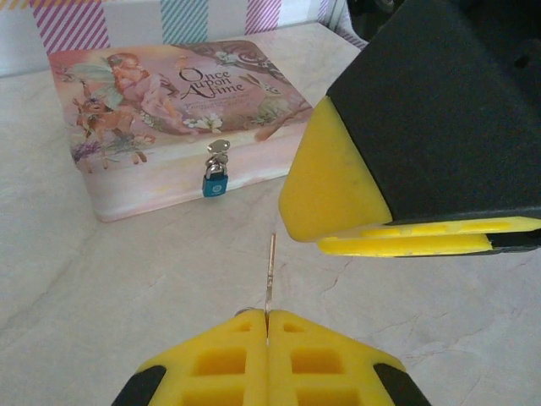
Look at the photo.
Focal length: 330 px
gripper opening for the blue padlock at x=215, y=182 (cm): 2.4
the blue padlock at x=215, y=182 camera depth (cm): 33.8
